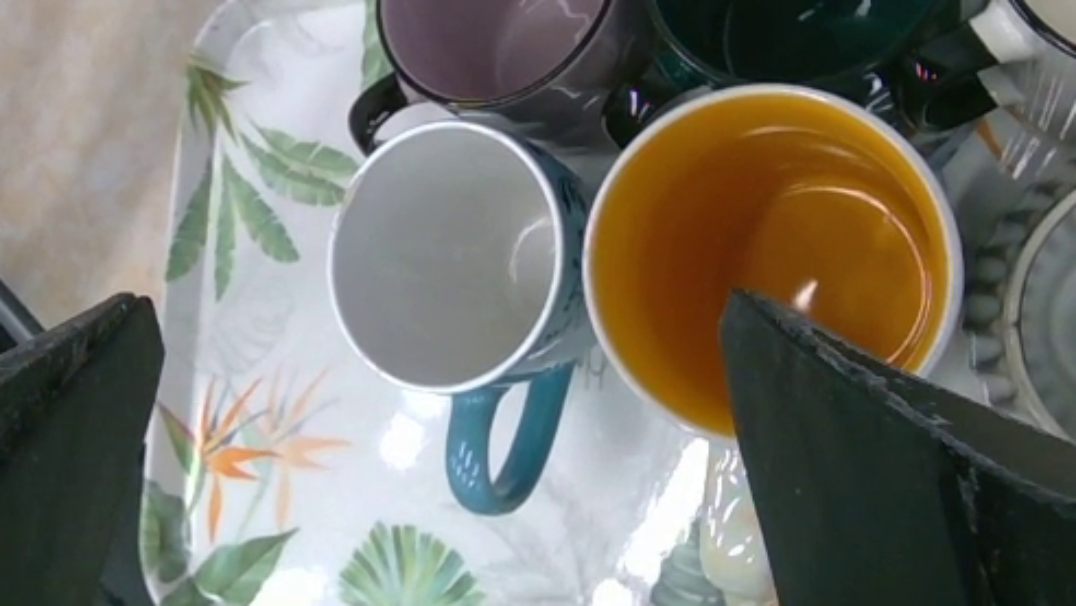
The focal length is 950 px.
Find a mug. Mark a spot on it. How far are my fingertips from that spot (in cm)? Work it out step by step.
Where the fingertips would meet: at (438, 312), depth: about 14.9 cm
Mug: at (460, 219), depth: about 31.5 cm
Forward = object depth - fingertip depth = 31.5 - 14.9 = 16.6 cm
Right of the fingertips: about 0.3 cm
Down from the fingertips: about -0.8 cm
Distance = sqrt(forward^2 + right^2 + down^2) = sqrt(16.6^2 + 0.3^2 + (-0.8)^2) = 16.6 cm
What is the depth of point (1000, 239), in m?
0.253
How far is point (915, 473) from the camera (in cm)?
8.7
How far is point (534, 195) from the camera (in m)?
0.312
